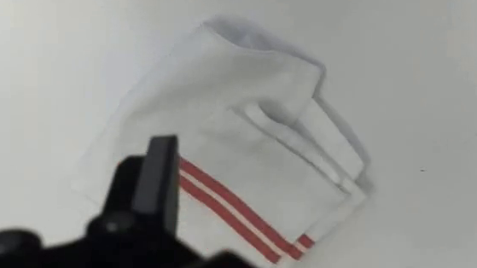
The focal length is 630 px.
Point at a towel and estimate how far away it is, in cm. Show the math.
Location: (272, 165)
Opposite edges: (132, 89), (345, 218)
Apparent size = √((345 − 132)² + (218 − 89)²) = 249 px
Actual size ≈ 22.1 cm
Distance from the camera = focal length × actual size ÷ apparent size = 630 × 22.1 ÷ 249 = 55.9 cm
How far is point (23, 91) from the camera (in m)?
0.541
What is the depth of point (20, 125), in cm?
55.3
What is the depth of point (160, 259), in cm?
10.4
